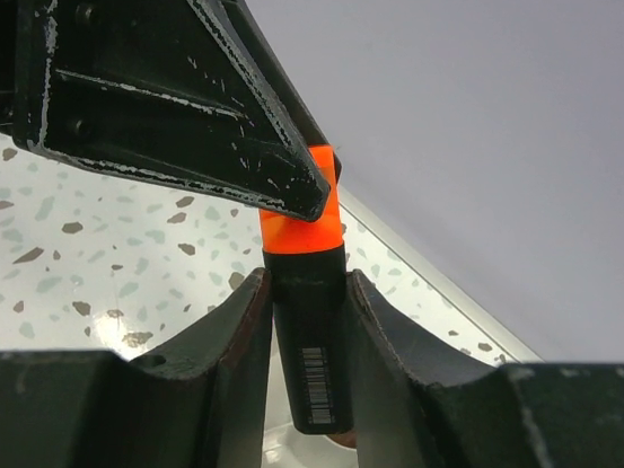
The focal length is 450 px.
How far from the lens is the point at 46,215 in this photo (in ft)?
1.451

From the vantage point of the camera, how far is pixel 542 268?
0.405 metres

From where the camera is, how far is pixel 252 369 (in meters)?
0.089

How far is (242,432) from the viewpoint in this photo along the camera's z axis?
0.079 meters

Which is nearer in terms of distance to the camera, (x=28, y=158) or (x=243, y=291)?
(x=243, y=291)

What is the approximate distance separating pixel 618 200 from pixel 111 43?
0.352m

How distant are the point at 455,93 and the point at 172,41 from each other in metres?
0.316

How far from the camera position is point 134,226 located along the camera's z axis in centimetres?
45.0

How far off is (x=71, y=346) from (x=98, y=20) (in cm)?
33.3

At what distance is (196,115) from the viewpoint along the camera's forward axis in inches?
4.85

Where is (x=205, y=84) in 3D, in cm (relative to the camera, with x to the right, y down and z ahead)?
(-2.9, -4.1, 12.0)

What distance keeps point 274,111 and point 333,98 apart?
0.388 metres

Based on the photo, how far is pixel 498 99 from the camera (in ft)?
1.161

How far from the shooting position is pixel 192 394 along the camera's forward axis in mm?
48

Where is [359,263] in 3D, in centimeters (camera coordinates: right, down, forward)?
(4.9, 3.0, 46.3)

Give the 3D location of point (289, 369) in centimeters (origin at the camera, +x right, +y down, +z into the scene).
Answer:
(-0.8, 4.5, 14.8)

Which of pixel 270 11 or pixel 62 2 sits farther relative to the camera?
pixel 270 11

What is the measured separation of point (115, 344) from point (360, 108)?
0.329 m

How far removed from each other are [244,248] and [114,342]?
14.7cm

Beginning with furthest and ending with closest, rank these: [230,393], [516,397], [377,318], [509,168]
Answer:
[509,168], [377,318], [230,393], [516,397]

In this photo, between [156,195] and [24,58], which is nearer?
[24,58]

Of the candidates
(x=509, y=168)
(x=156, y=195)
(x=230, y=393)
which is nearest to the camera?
(x=230, y=393)

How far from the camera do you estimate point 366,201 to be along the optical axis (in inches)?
20.55
